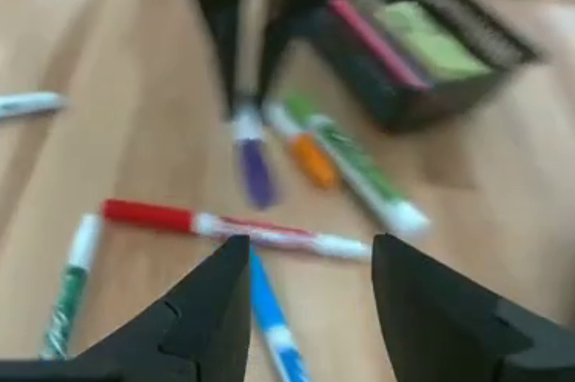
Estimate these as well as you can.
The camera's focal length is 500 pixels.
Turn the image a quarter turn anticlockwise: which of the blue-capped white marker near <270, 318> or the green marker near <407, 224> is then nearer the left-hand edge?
The green marker.
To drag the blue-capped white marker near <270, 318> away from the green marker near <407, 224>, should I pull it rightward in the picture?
No.
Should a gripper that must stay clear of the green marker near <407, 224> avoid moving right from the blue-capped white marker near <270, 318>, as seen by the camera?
Yes.
